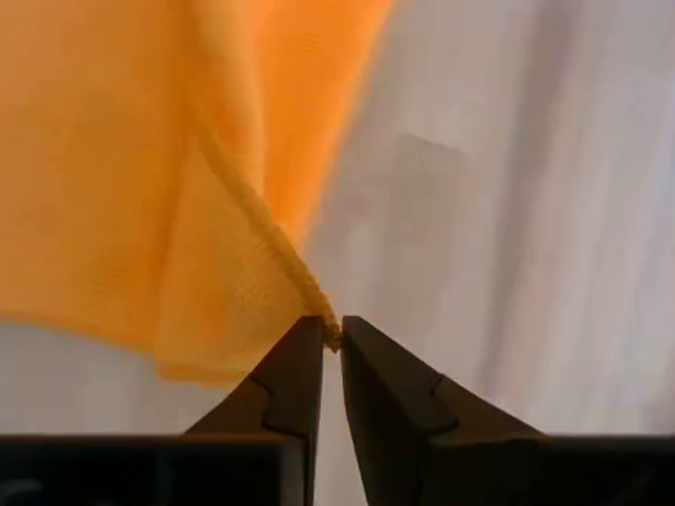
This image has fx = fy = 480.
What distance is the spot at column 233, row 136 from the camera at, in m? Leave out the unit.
0.153
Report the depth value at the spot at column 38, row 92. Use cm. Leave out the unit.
13.0
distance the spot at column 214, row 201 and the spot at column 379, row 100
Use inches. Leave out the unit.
3.4
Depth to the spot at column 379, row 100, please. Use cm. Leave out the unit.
19.2
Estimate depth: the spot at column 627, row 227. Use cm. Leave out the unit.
29.9
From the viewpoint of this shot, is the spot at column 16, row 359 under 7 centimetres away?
Nope
